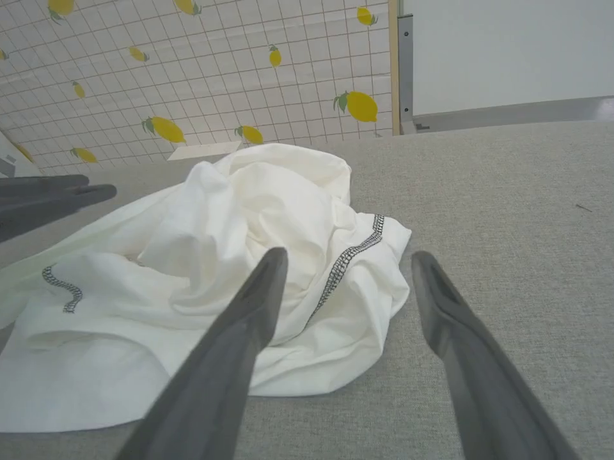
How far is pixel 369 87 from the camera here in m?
0.814

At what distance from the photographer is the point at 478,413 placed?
6.0cm

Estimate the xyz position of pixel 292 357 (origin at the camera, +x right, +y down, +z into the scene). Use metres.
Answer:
(-0.008, 0.080, 0.200)

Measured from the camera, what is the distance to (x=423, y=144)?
0.367 m

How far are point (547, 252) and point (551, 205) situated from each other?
59mm

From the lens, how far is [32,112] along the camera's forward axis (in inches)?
40.45

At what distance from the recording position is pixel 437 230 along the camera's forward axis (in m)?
0.260

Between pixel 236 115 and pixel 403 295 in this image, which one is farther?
pixel 236 115

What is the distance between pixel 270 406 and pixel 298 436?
0.078 ft

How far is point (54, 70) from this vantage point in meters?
0.919

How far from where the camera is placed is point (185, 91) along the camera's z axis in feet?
2.983

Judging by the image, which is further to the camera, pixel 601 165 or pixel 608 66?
pixel 608 66

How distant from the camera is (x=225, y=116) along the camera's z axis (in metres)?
0.946

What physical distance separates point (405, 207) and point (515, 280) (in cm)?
11.1

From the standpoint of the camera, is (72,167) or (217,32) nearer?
(217,32)

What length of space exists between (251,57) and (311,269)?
2.586 feet

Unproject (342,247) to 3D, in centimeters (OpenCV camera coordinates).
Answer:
(2.3, 1.1, 20.1)

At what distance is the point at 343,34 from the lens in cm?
74.2

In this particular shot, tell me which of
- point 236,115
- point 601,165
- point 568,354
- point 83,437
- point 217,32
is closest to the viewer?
point 568,354

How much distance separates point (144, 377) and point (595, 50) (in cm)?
124.8

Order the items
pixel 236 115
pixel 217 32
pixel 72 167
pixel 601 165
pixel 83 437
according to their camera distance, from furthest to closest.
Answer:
pixel 72 167
pixel 236 115
pixel 217 32
pixel 601 165
pixel 83 437

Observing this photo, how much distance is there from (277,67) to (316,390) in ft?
2.699

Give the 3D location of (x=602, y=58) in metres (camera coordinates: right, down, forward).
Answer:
(0.850, -0.498, 0.802)
